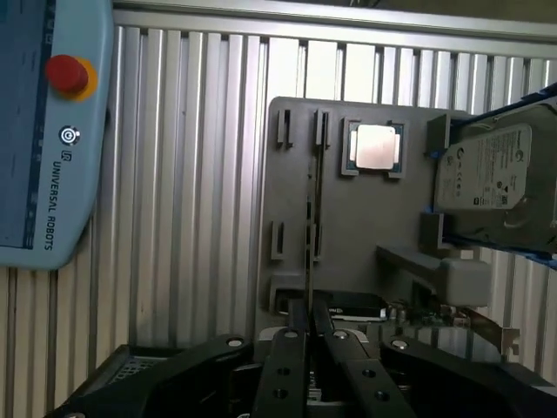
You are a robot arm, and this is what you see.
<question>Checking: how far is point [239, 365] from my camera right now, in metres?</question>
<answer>approx. 0.100 m</answer>
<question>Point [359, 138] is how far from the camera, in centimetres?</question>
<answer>approx. 33.3 cm</answer>
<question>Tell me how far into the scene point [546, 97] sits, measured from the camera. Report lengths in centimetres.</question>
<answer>approx. 22.1 cm</answer>
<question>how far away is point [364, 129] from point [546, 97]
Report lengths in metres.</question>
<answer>approx. 0.145 m</answer>
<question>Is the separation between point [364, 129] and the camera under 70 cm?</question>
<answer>yes</answer>
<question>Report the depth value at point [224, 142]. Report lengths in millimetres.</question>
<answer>approx. 349 mm</answer>
